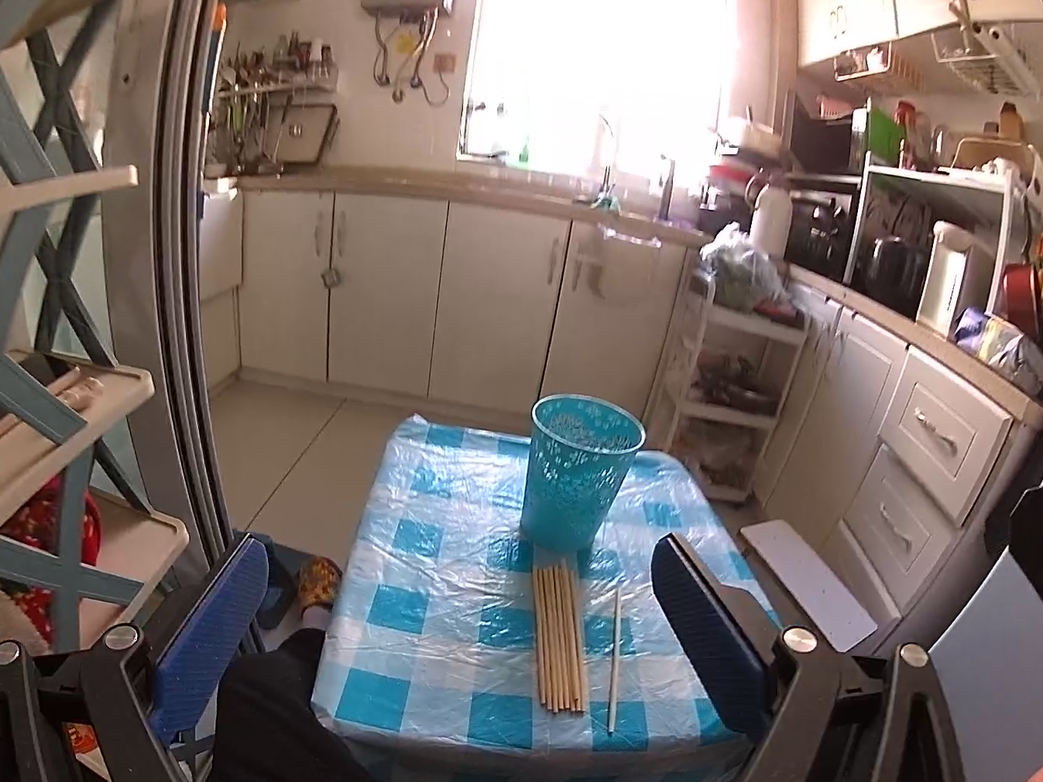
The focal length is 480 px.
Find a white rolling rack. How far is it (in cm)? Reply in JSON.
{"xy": [677, 398], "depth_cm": 127.9}
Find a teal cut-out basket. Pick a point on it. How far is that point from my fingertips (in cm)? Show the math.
Where the fingertips would meet: at (455, 527), depth ≈ 13.1 cm
Teal cut-out basket: at (578, 461), depth ≈ 49.3 cm
Forward = object depth − fingertip depth = 49.3 − 13.1 = 36.2 cm
Right of the fingertips ≈ 12.9 cm
Down from the fingertips ≈ 2.6 cm
Total distance = √(forward² + right² + down²) = √(36.2² + 12.9² + 2.6²) = 38.5 cm
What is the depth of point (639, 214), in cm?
173.1
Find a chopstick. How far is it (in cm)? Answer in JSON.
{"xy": [612, 705], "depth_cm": 36.0}
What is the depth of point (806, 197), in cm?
126.5
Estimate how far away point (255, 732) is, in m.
0.289
